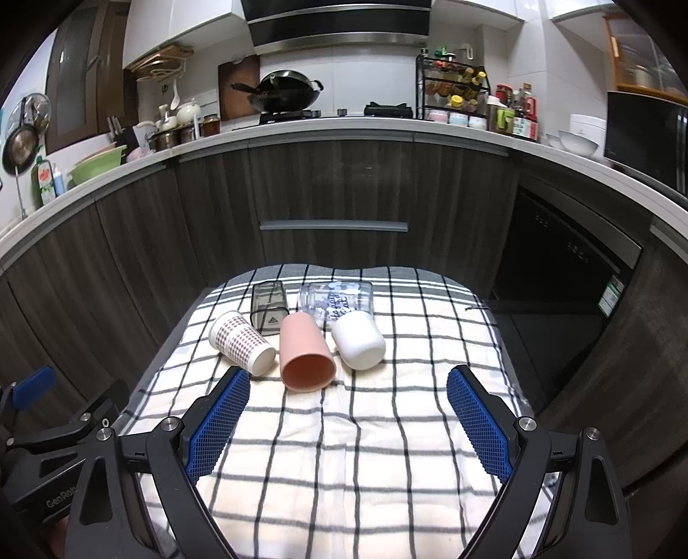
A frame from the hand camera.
From the camera's view, which of left or right makes the statement 'the squat white cup seen at (359, 344) lies to the ___ of the dotted paper cup seen at (240, 342)' untrue?
1) right
2) left
=> 2)
Leave the rightmost of the two items and take the other. Which one gets taken, the dotted paper cup seen at (240, 342) or the squat white cup seen at (359, 344)?
1) the squat white cup
2) the dotted paper cup
=> 2)
